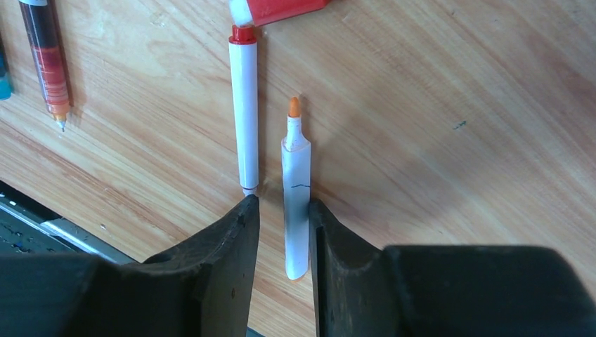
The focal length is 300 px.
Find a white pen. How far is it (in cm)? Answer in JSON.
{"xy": [294, 143], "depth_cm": 12.5}
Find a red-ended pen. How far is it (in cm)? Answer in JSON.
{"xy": [58, 91], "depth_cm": 14.2}
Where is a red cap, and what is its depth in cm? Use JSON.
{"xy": [242, 33], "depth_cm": 10.4}
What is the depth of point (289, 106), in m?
0.12
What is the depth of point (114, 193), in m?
0.19
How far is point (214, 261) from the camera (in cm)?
7.5
